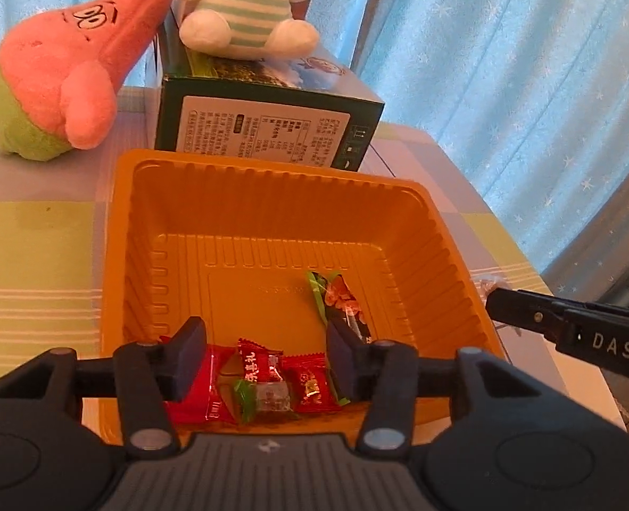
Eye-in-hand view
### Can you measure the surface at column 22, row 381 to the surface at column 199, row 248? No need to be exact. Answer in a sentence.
The real-world distance between the surface at column 22, row 381 and the surface at column 199, row 248 is approximately 25 centimetres.

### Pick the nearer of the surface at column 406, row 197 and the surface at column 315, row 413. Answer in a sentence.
When the surface at column 406, row 197 and the surface at column 315, row 413 are compared by distance to the camera, the closer is the surface at column 315, row 413.

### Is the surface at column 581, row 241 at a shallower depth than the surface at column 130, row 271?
no

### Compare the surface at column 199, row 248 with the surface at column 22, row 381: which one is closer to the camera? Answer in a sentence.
Weighing the surface at column 199, row 248 against the surface at column 22, row 381 for camera distance, the nearer is the surface at column 22, row 381.

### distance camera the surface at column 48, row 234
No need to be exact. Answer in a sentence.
The camera is separated from the surface at column 48, row 234 by 27 centimetres.

